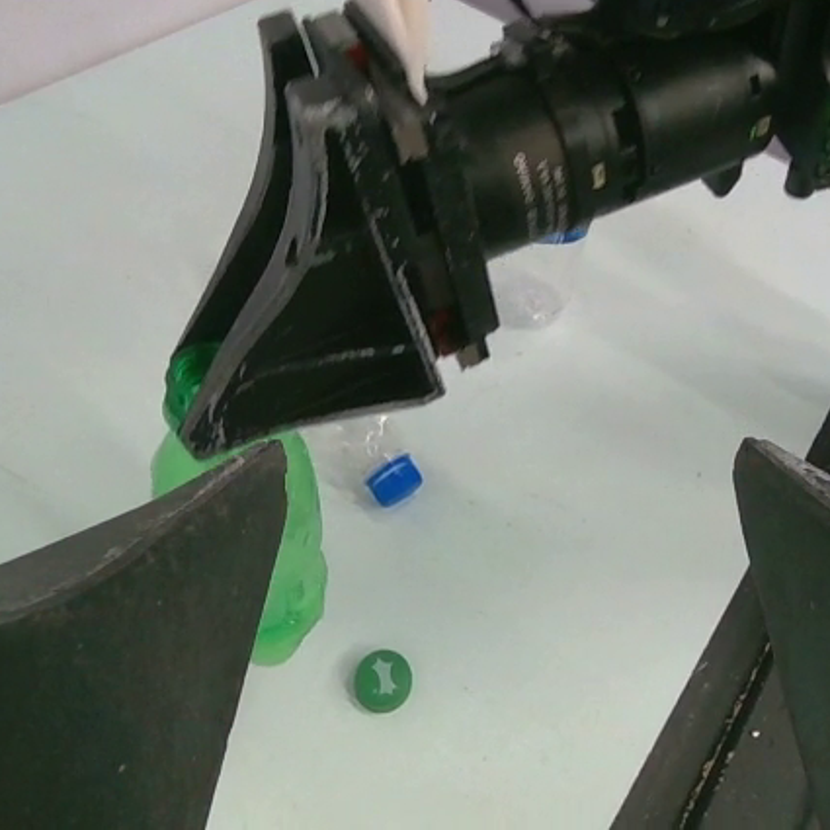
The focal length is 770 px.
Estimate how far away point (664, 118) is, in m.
0.217
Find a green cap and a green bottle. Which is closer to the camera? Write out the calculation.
Green cap: pixel (381, 678), depth: about 39.7 cm
Green bottle: pixel (299, 577), depth: about 29.8 cm
Depths: 29.8 < 39.7
Closer to the camera: green bottle
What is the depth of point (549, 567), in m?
0.462
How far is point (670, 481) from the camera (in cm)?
51.3
